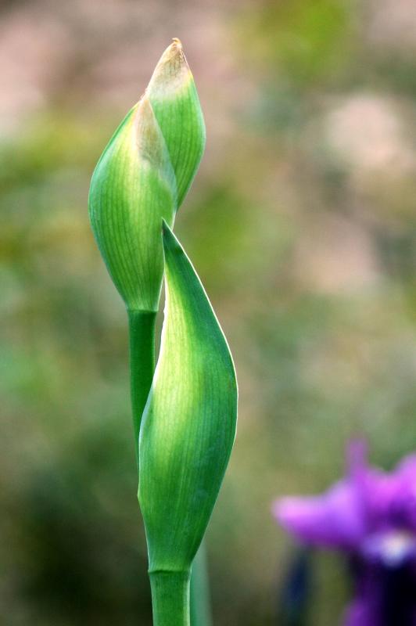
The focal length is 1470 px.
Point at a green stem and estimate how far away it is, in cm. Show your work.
Pixel: (141, 362)
Endpoints: (137, 462), (143, 311)
Size in pixels = sqrt((143 - 137)**2 + (462 - 311)**2) = 151 px
Physical size ~ 2.7 cm
Distance = focal length * physical size / size in pixels = 1470 * 2.7 / 151 = 26.3 cm
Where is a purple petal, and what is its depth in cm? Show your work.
Pixel: (324, 517)
Endpoints: (274, 513), (364, 519)
Size in pixels = sqrt((364 - 274)**2 + (519 - 513)**2) = 90 px
Physical size ~ 2.6 cm
Distance = focal length * physical size / size in pixels = 1470 * 2.6 / 90 = 42.5 cm
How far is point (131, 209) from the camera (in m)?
0.26
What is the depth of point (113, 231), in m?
0.26
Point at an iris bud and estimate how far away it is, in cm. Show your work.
Pixel: (148, 180)
Endpoints: (127, 307), (178, 41)
Size in pixels = sqrt((178 - 127)**2 + (307 - 41)**2) = 271 px
Physical size ~ 4.8 cm
Distance = focal length * physical size / size in pixels = 1470 * 4.8 / 271 = 26.0 cm
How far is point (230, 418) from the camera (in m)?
0.26
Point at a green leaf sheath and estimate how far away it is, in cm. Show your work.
Pixel: (186, 419)
Endpoints: (165, 224), (177, 571)
Size in pixels = sqrt((177 - 165)**2 + (571 - 224)**2) = 347 px
Physical size ~ 6.1 cm
Distance = focal length * physical size / size in pixels = 1470 * 6.1 / 347 = 25.8 cm
